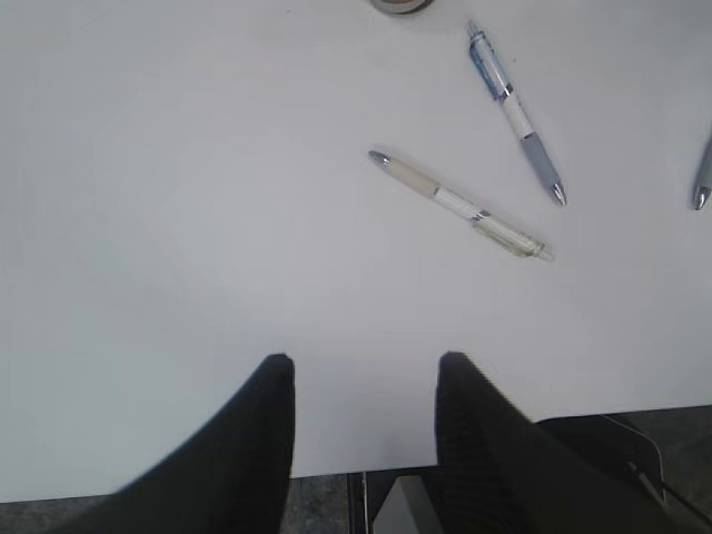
- How distant is the blue-grey pen near <483, 56> from the gripper fingertips?
- About 13.0 in
